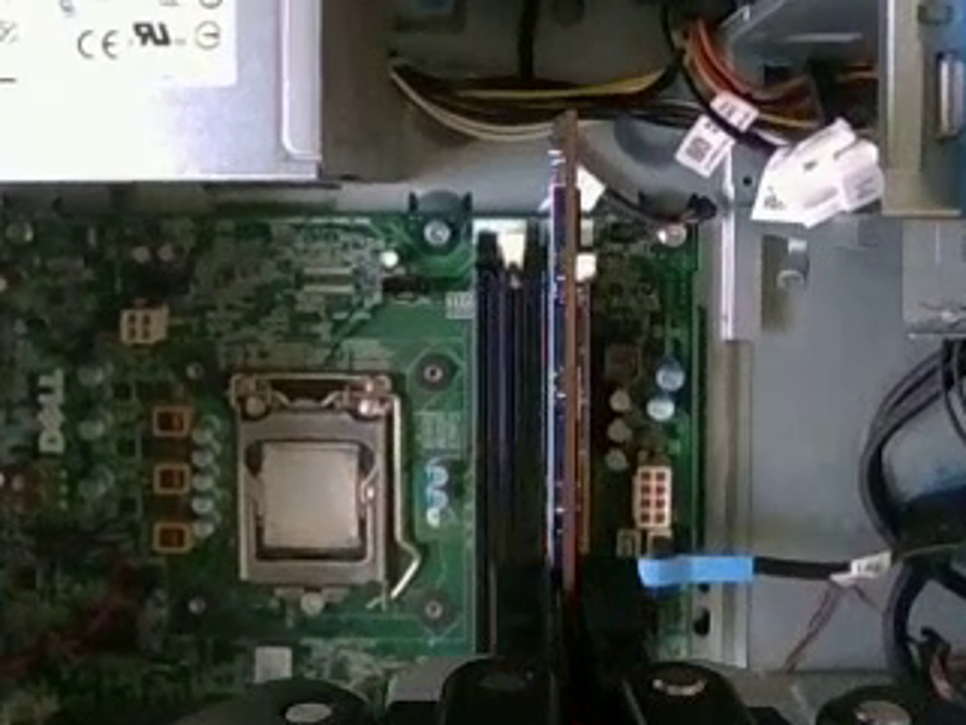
How far away from the viewer does the processor socket at pixel (320, 434) sit? Tell me briefly. In this image, the depth of the processor socket at pixel (320, 434) is roughly 368 millimetres.
Width of the processor socket at pixel (320, 434) greater than 100 millimetres? Yes or no? no
